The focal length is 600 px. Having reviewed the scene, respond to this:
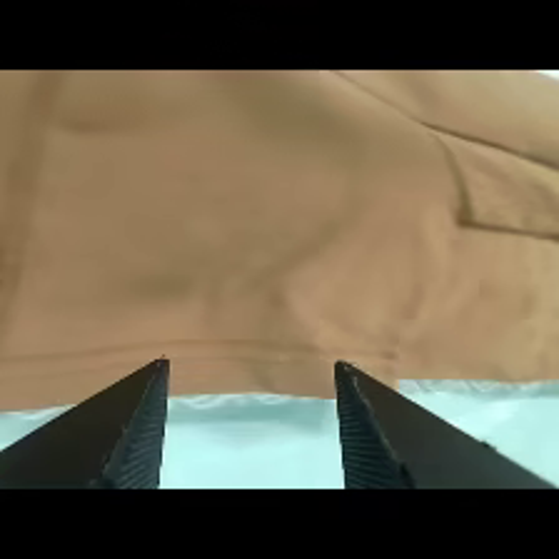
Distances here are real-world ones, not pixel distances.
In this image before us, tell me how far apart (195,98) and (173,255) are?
0.065 m

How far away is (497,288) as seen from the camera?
0.341 meters

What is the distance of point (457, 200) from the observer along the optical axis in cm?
32.0

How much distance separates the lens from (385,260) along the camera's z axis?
30.1cm

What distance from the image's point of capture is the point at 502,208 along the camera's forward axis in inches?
13.25

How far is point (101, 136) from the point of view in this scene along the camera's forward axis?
0.759 feet

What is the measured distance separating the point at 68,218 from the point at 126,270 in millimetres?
30

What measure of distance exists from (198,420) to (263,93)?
145 millimetres

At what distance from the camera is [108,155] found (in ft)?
0.765

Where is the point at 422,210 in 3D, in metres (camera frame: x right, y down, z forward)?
(0.084, -0.041, 0.309)

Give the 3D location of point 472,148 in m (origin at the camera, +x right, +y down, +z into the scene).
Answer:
(0.114, -0.076, 0.321)

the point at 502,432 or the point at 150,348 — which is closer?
the point at 150,348

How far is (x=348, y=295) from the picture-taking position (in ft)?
0.960

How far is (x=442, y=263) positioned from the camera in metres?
0.319

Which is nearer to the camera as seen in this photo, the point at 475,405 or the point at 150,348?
the point at 150,348

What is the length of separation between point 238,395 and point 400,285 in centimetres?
10.3

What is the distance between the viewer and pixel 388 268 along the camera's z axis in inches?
11.90

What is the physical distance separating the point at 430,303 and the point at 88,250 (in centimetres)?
18.0

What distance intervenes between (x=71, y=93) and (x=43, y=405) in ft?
0.391

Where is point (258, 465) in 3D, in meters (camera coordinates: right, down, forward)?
(-0.001, 0.082, 0.277)
